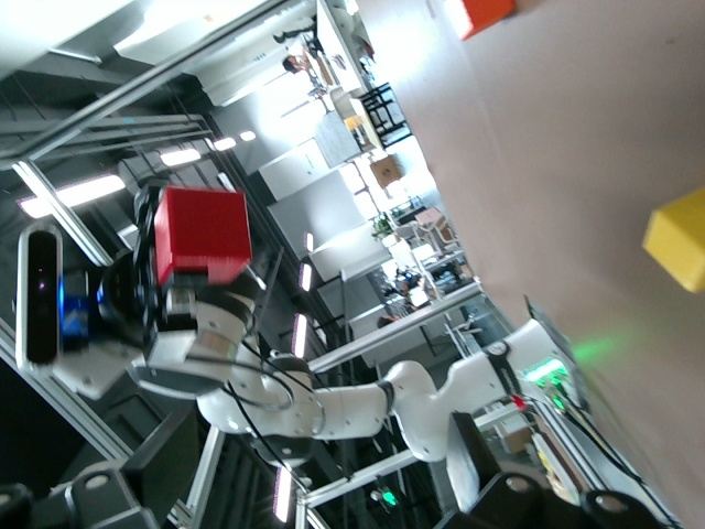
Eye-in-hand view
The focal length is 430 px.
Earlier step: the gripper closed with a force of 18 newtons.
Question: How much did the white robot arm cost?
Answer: I can't tell its price from the photo.

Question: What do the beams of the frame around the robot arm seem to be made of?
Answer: Metal, probably aluminum

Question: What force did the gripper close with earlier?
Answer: It closed with a force of 18 newtons.

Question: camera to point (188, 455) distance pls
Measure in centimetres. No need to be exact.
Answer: 14 cm

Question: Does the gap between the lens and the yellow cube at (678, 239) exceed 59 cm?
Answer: no

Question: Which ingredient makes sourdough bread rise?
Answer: A fermented starter with wild yeast

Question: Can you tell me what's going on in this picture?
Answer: A tilted view of a lab or workshop shows a white robot arm near a plain tabletop with colorful blocks on it, with metal framing, bright ceiling lights and desks in the background.

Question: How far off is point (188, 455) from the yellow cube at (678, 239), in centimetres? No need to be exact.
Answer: 32 cm

